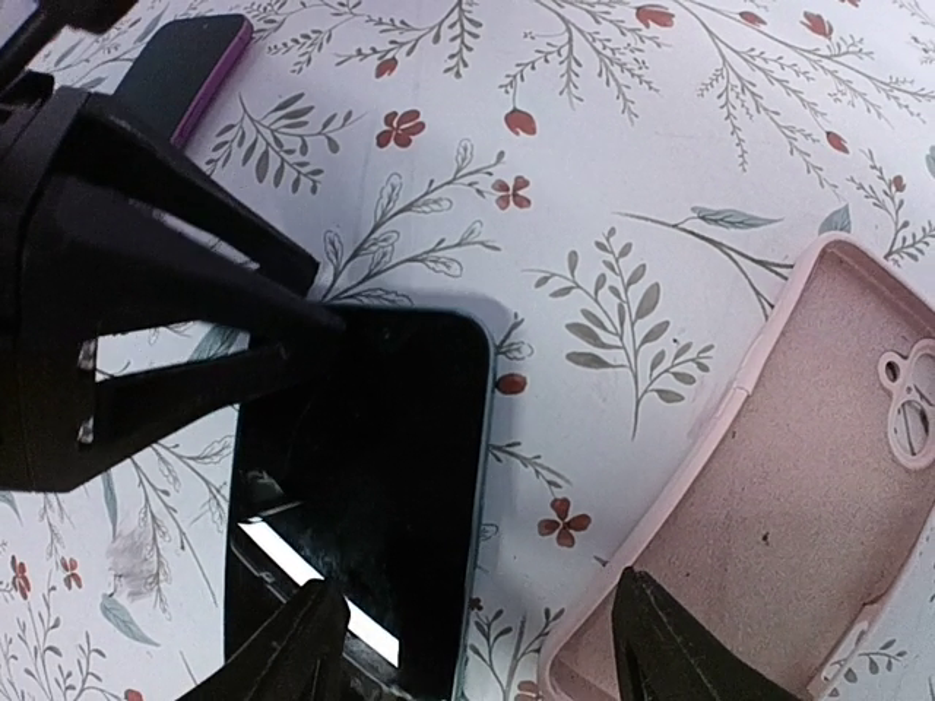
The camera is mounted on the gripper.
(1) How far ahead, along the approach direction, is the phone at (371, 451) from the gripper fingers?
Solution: Approx. 40 millimetres.
